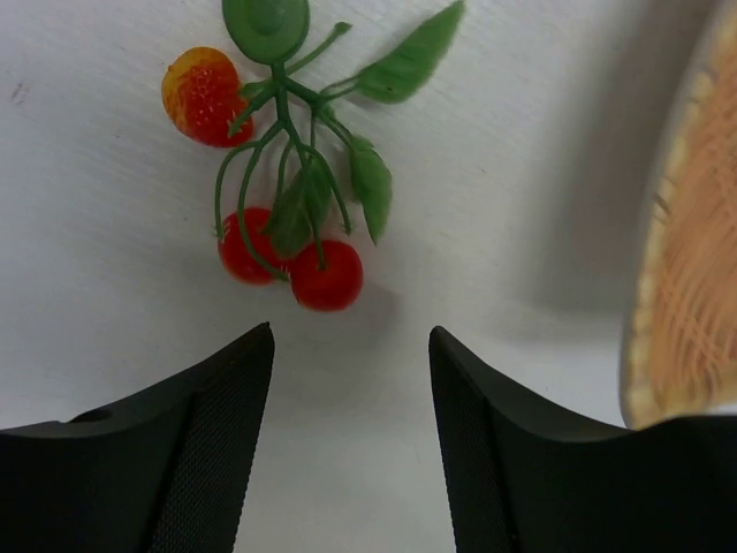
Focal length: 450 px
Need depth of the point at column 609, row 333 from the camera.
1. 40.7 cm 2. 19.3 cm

2

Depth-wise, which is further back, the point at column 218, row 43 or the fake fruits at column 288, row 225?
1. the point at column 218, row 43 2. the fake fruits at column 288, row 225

2

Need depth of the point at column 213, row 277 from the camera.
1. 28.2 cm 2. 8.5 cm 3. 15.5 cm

3

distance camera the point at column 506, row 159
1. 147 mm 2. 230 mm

1

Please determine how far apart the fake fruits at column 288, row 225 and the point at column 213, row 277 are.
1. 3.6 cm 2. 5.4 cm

1

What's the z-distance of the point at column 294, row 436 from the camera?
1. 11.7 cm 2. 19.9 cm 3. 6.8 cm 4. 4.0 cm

2

